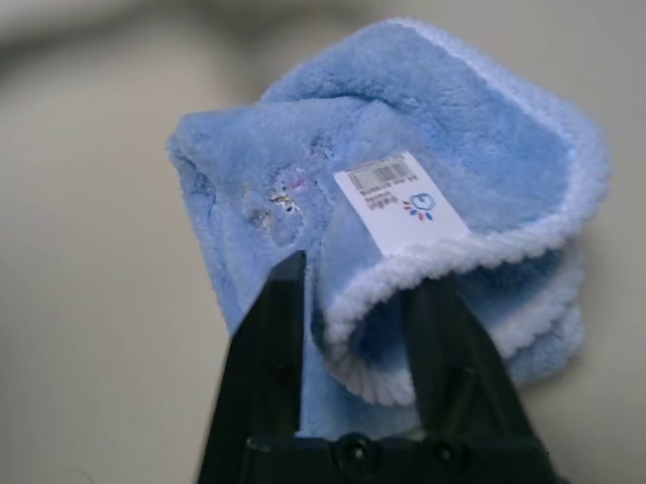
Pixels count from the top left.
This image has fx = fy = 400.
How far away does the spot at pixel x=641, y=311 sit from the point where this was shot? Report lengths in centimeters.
15 centimeters
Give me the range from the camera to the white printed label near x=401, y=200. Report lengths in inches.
5 inches
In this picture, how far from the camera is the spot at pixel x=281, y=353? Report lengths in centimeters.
8 centimeters
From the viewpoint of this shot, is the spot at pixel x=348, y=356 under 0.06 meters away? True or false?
false
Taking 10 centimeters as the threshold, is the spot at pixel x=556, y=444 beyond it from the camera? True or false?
true
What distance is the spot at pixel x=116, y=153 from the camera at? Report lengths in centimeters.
24 centimeters
